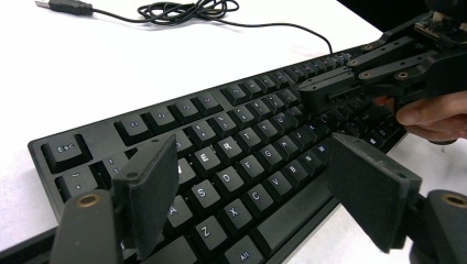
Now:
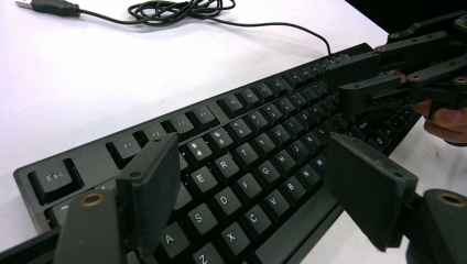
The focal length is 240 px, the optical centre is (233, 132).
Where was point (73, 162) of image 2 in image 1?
[83, 137]
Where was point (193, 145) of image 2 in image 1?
[197, 127]
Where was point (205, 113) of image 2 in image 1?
[209, 100]
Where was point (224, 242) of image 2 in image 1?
[226, 216]
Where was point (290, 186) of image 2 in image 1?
[292, 169]
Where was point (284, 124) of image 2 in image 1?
[286, 113]
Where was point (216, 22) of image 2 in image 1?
[221, 23]
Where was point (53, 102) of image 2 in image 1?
[66, 89]
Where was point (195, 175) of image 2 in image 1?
[199, 154]
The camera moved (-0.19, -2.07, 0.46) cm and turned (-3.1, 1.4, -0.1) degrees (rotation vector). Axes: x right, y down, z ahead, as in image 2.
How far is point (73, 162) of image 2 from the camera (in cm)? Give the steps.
In image 1: (83, 137)
Lens distortion: small
Without the rotation = (83, 137) rotated by (3.1, -1.4, 0.1) degrees = (75, 124)
Parallax in y = 124 − 162 = -38 px
Pixels from centre = 124 − 132 = -8 px
Depth = (focal length × move down − pixels from centre × move ahead) / parallax = (240 × (-2.07) − (-8) × 0.46) / (-38) = (-496.8 − (-3.68)) / (-38) = -493.12 / (-38) = 13.0 cm
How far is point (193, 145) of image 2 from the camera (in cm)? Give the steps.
In image 1: (197, 127)
Lens distortion: small
Without the rotation = (197, 127) rotated by (3.1, -1.4, 0.1) degrees = (191, 114)
Parallax in y = 114 − 145 = -31 px
Pixels from centre = 114 − 132 = -18 px
Depth = (focal length × move down − pixels from centre × move ahead) / parallax = (240 × (-2.07) − (-18) × 0.46) / (-31) = (-496.8 − (-8.28)) / (-31) = -488.52 / (-31) = 15.8 cm
